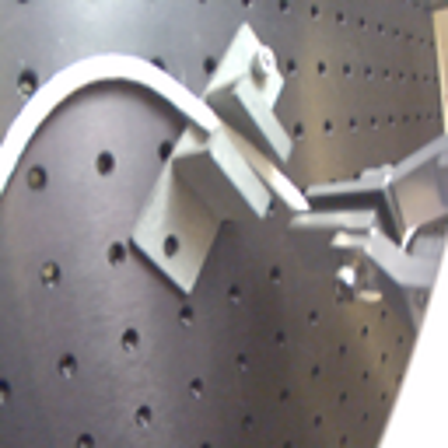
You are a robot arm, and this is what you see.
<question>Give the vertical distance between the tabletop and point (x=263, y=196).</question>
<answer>Point (x=263, y=196) is 1.1 inches above the tabletop.</answer>
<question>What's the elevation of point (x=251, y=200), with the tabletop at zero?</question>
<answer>Point (x=251, y=200) is 1.1 inches above the tabletop.</answer>
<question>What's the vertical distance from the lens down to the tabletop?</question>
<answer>The camera is 5.0 inches above the tabletop.</answer>
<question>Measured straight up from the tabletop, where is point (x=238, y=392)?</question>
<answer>Relative to the tabletop, the height of point (x=238, y=392) is 0.0 inches.</answer>
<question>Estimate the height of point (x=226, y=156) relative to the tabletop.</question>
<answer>Relative to the tabletop, the height of point (x=226, y=156) is 1.1 inches.</answer>
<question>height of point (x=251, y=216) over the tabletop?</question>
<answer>Point (x=251, y=216) is 0.9 inches above the tabletop.</answer>
